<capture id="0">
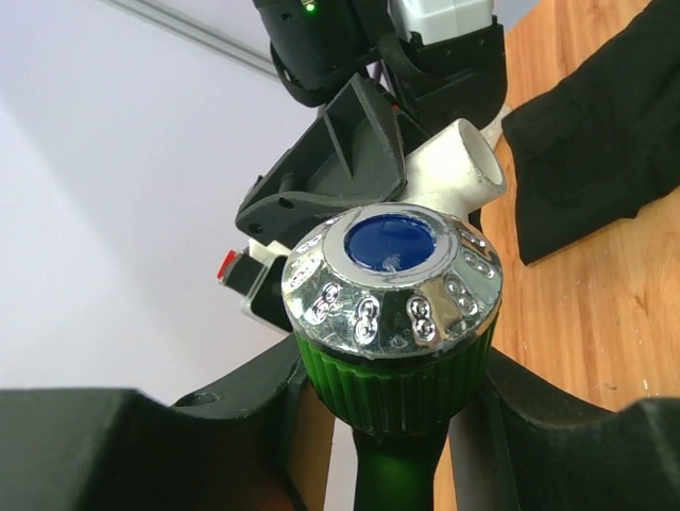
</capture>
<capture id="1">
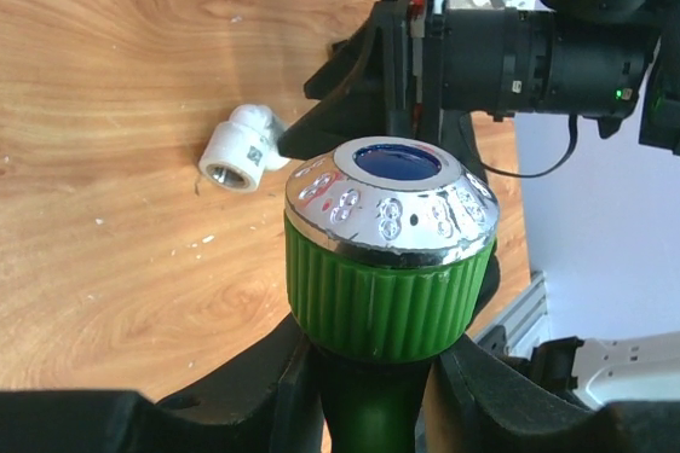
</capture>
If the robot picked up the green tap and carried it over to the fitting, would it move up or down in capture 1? up
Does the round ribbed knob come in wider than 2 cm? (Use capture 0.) yep
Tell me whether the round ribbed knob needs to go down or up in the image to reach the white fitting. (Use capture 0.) up
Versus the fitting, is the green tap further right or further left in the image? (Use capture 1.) right
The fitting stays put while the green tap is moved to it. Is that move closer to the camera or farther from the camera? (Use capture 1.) farther
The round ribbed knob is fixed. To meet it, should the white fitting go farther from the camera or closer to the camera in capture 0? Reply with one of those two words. closer
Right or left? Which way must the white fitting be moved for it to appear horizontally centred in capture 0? left
